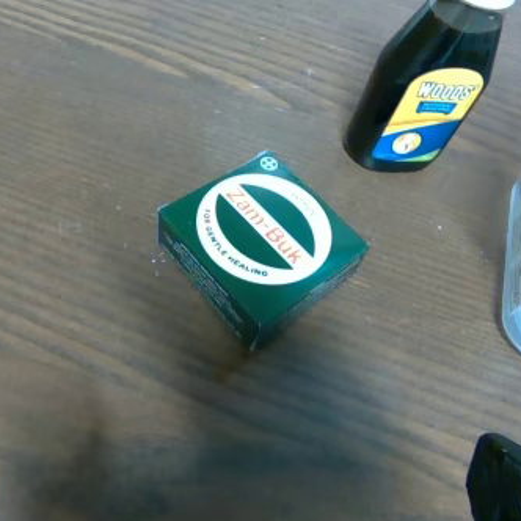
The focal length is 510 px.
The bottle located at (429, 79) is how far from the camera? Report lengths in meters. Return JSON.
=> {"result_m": 0.222}
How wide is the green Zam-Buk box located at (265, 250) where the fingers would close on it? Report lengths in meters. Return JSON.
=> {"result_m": 0.065}
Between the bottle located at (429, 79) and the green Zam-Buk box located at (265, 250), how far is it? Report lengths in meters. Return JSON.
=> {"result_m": 0.107}
